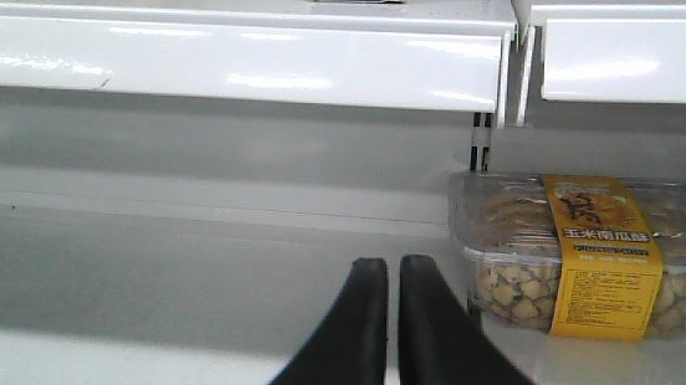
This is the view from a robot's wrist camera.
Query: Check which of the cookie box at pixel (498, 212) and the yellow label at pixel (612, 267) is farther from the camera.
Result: The cookie box
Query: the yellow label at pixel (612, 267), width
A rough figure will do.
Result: Approx. 3 inches
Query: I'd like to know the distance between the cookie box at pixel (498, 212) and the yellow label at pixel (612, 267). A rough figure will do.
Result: Approx. 4 inches
